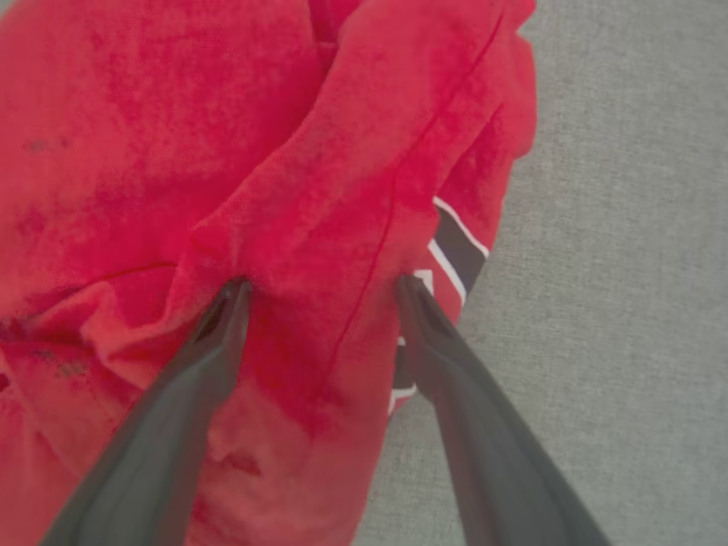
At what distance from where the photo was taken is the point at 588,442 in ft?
0.497

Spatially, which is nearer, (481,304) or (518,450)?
(518,450)

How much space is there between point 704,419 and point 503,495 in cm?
15.6

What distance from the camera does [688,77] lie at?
156 millimetres

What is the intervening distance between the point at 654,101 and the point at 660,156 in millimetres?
24

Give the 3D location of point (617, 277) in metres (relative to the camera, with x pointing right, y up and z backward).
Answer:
(0.101, -0.002, -0.151)

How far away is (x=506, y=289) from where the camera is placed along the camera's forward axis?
0.485 ft

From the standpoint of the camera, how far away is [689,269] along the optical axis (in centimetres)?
15.3

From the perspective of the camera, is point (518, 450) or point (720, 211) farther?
point (720, 211)

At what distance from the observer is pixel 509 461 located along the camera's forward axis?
0.199 feet

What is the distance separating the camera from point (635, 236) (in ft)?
0.497

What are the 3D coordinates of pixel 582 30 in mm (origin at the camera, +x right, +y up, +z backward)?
(91, 102, -153)

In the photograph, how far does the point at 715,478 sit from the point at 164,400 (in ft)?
0.704

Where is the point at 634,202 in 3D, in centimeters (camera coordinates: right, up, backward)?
(10.9, 2.9, -15.2)

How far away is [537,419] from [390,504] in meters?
0.067

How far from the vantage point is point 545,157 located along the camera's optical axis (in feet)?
0.489

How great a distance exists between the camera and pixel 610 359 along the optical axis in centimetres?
15.1

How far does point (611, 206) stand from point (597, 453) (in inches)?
3.89

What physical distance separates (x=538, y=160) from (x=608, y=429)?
0.365 ft

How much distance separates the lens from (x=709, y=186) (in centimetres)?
15.4

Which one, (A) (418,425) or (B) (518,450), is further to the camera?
(A) (418,425)
